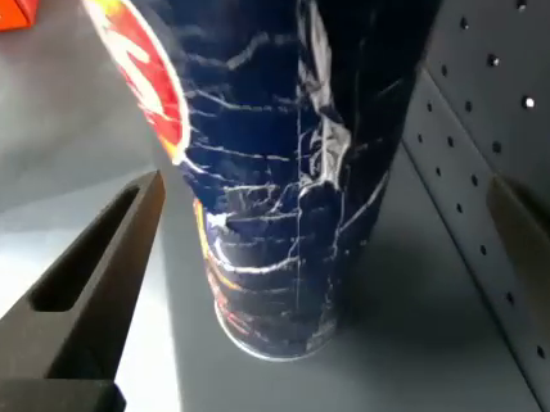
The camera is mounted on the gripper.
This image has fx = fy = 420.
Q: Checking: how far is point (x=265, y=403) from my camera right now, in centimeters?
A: 19.7 centimeters
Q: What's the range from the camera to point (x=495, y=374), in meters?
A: 0.196 meters
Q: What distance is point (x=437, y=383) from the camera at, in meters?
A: 0.196 meters
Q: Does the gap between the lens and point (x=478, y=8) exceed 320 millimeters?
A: No
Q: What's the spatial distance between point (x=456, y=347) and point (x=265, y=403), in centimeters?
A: 9.6 centimeters
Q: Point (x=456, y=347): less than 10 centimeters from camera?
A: No
